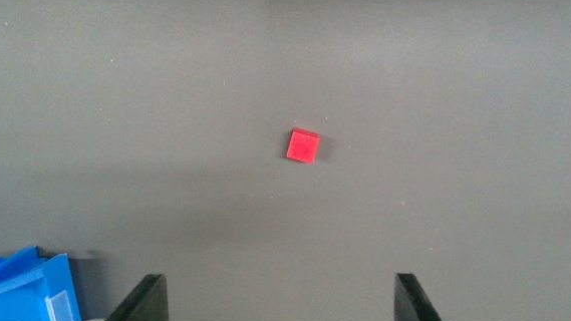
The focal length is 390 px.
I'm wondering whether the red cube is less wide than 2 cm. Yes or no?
no

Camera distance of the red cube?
53.1 cm

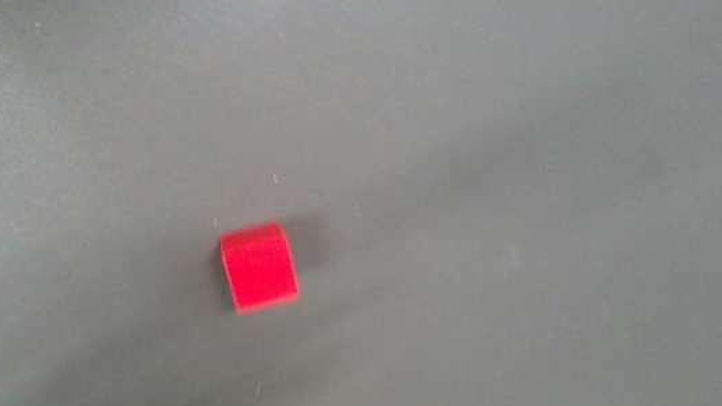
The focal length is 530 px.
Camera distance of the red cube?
27.9 cm

